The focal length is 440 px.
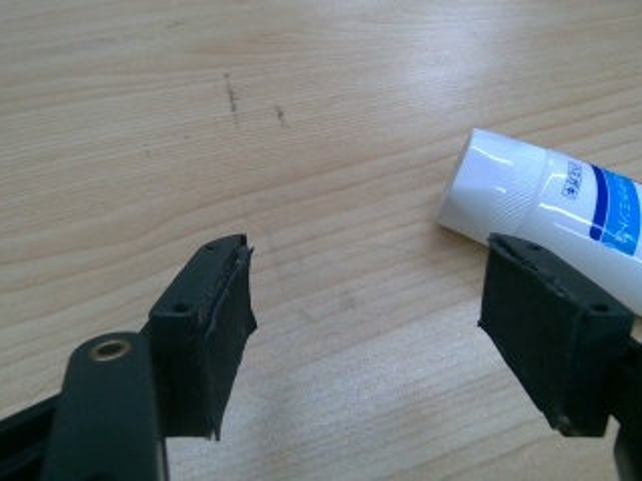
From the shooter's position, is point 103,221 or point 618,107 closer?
point 103,221

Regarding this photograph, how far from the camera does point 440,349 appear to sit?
0.147 meters

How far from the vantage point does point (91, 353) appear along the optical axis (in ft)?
0.218

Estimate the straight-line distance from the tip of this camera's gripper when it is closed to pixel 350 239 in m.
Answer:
0.060

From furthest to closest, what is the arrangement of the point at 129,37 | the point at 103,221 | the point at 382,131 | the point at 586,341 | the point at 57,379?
the point at 129,37, the point at 382,131, the point at 103,221, the point at 57,379, the point at 586,341

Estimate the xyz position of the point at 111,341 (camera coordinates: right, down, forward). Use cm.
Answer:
(-3.3, 1.6, 6.9)

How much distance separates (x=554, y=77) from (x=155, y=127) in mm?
202

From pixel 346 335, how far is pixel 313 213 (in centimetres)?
5.3

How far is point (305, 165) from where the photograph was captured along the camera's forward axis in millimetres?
192

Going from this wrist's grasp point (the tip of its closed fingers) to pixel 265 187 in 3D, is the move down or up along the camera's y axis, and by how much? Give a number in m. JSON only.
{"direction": "up", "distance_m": 0.025}

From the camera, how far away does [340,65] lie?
0.230 m

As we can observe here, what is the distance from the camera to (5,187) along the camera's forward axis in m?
0.188

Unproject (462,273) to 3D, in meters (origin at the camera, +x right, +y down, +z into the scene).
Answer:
(0.053, 0.012, 0.163)

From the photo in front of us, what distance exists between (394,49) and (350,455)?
20.2cm

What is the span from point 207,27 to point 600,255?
0.753 ft

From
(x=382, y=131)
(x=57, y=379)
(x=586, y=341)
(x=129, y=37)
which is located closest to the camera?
(x=586, y=341)

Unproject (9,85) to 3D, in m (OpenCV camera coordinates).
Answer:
(-0.162, -0.081, 0.224)

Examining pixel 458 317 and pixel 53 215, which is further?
pixel 53 215

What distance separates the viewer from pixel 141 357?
6.5 cm

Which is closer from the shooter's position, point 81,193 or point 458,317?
point 458,317

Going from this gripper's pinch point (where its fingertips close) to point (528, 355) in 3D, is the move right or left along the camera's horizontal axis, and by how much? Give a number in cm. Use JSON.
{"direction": "right", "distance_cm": 3.0}

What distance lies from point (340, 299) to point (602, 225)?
8.8 cm

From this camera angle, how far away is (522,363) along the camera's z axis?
0.085 metres

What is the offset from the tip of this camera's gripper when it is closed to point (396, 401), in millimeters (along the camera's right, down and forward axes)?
(14, 50, 27)

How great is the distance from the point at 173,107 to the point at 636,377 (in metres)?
0.209

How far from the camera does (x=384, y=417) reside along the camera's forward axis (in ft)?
0.446

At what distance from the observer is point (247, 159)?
0.195 m
